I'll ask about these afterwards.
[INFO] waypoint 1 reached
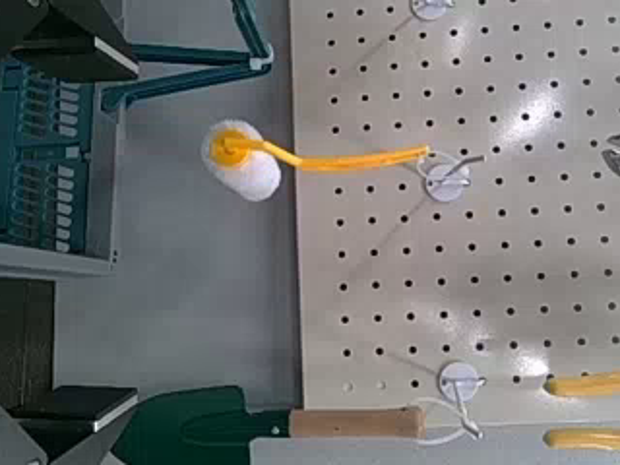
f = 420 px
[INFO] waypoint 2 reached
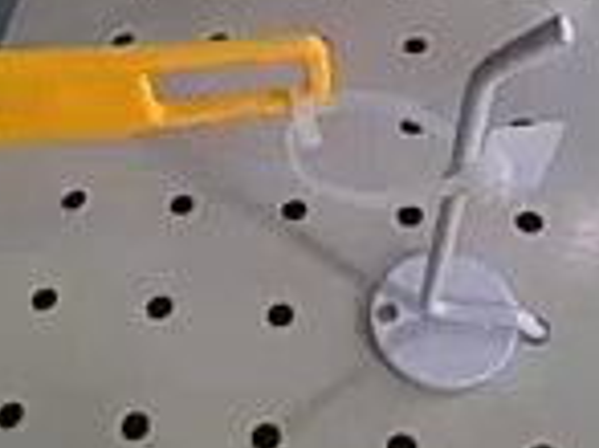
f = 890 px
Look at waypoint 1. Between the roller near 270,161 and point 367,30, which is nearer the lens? The roller near 270,161
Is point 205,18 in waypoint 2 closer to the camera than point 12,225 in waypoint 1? Yes
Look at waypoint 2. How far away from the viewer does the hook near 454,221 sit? 0.162 m
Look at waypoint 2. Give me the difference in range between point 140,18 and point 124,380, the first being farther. 0.063 m
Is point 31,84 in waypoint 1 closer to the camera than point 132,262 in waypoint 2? No
